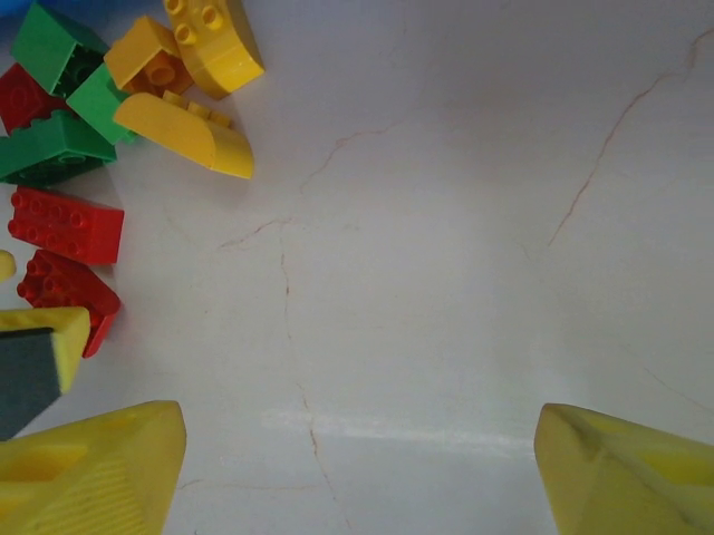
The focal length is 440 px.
For a viewer looking at a mirror reflection of this photo, which item sits on the left-hand side, the curved yellow brick at (202,138) or the green brick at (60,147)?
a. the green brick
b. the curved yellow brick
Answer: b.
If a push sent the green brick at (60,147) sliding away from the curved yellow brick at (202,138), which direction would it head from the camera's viewpoint, right or left?
a. left
b. right
Answer: a.
